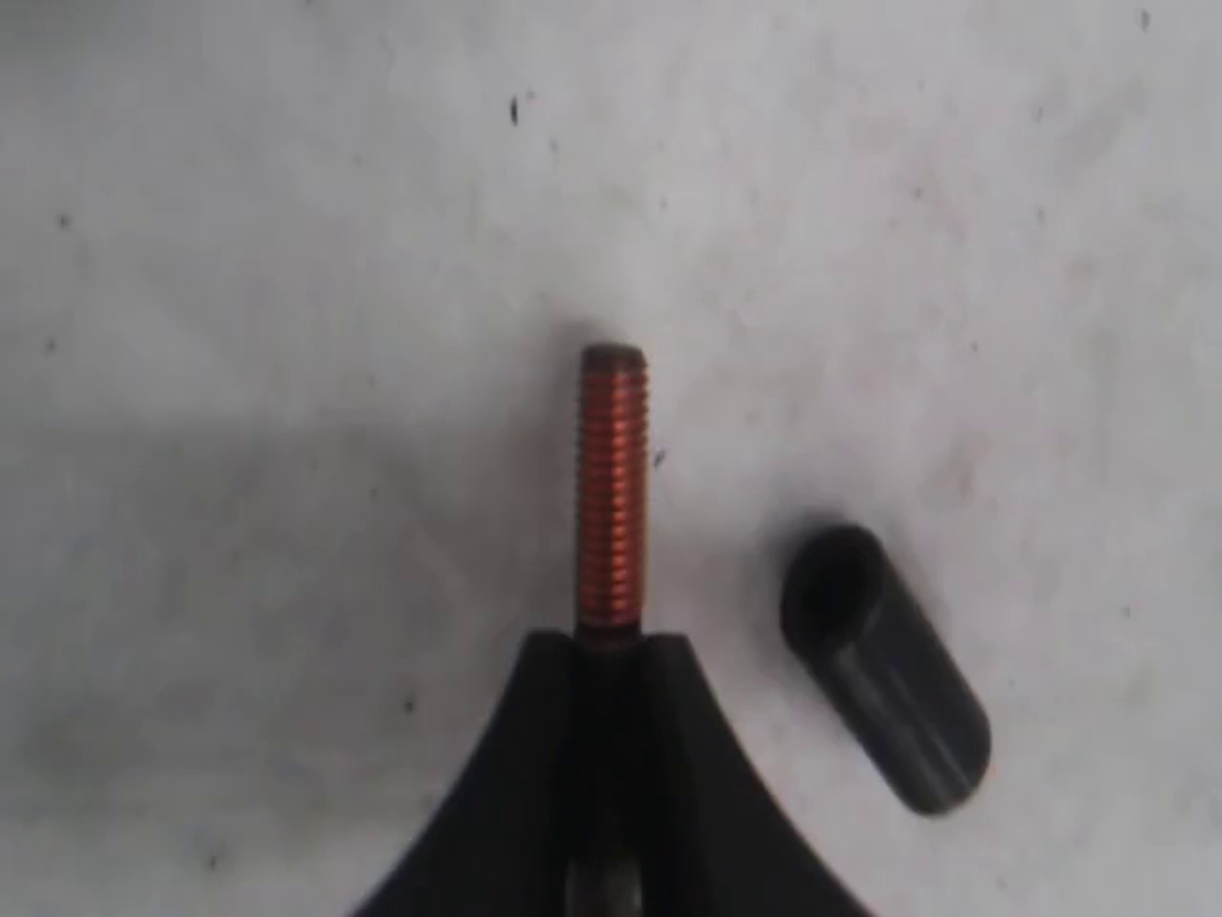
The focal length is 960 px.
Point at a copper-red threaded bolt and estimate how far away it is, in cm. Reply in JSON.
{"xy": [611, 480], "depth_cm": 11.3}
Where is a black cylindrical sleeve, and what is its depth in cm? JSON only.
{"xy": [888, 669], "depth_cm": 12.9}
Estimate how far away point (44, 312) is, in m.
0.114
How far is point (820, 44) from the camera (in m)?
0.106
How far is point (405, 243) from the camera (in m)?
0.114
